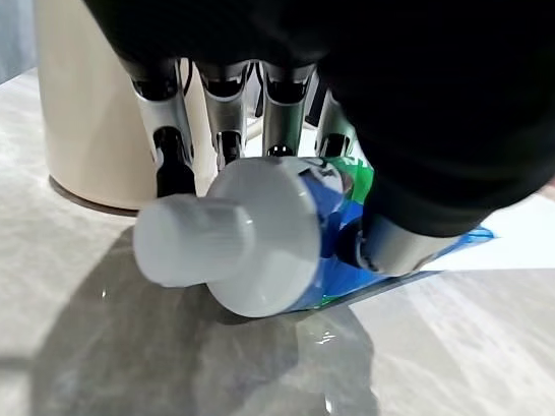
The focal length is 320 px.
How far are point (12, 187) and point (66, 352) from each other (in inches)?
5.10

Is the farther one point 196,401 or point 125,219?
point 125,219

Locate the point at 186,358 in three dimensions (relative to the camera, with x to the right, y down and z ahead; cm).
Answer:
(-3.8, 6.3, 12.6)

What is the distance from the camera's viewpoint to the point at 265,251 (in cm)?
10.3

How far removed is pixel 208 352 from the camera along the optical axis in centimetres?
13.0

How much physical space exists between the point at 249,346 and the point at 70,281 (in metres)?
0.09

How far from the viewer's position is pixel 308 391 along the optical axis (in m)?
0.13

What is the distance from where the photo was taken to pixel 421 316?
0.572 feet

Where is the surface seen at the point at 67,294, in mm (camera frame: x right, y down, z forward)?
(-95, 39, 138)

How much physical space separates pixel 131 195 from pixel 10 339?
97 millimetres

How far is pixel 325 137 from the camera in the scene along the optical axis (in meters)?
0.16

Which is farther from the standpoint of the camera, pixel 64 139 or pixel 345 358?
pixel 64 139

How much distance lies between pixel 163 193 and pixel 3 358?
0.08 m

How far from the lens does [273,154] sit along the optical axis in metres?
0.16

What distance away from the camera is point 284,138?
0.16 metres

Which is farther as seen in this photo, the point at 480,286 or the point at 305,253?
the point at 480,286

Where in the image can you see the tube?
(275, 234)

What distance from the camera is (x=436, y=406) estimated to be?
0.434 feet
